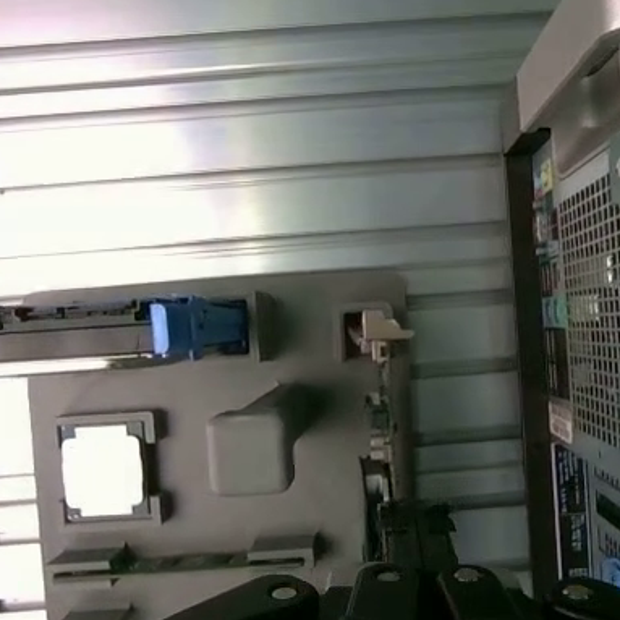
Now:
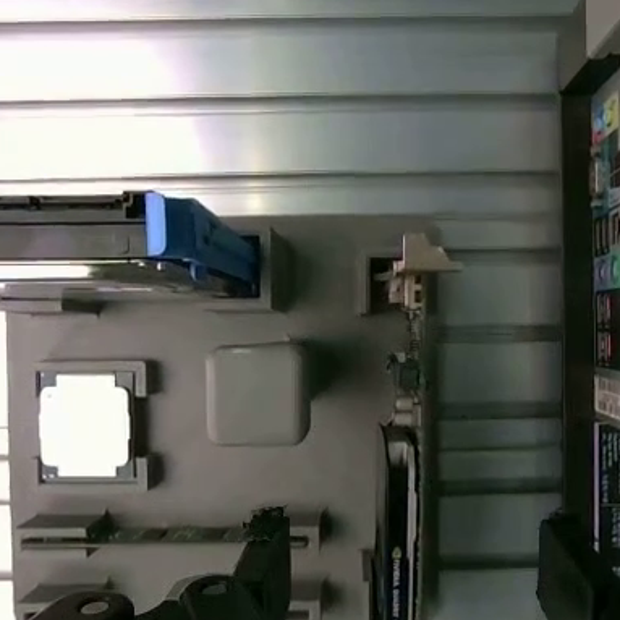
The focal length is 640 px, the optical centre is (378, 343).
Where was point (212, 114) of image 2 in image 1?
[201, 187]
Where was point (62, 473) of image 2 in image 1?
[84, 513]
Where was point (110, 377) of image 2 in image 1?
[123, 427]
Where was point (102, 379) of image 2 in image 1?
[116, 429]
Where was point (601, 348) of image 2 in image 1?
[551, 379]
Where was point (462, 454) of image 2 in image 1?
[437, 475]
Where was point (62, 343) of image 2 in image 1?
[78, 398]
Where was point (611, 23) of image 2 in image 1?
[537, 106]
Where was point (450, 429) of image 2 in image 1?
[425, 454]
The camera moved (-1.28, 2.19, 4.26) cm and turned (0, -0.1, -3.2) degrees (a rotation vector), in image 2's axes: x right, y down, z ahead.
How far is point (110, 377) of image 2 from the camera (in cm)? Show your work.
Match in image 1: (123, 427)
Lens distortion: small
With the camera's turn undone = (123, 427) rotated by (0, 0.1, 3.2) degrees = (120, 413)
Parallax in y = 413 - 377 = 36 px
Pixels from centre = 413 - 343 = 70 px
Depth = (focal length * move down - pixels from centre * move ahead) / parallax = (640 * 2.19 - 70 * 4.26) / 36 = (1401.6 - 298.2) / 36 = 1103.4 / 36 = 30.7 cm
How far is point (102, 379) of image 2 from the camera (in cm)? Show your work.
Match in image 1: (116, 429)
Lens distortion: small
With the camera's turn undone = (116, 429) rotated by (0, 0.1, 3.2) degrees = (113, 414)
Parallax in y = 414 - 379 = 35 px
Pixels from centre = 414 - 343 = 71 px
Depth = (focal length * move down - pixels from centre * move ahead) / parallax = (640 * 2.19 - 71 * 4.26) / 35 = (1401.6 - 302.46) / 35 = 1099.14 / 35 = 31.4 cm
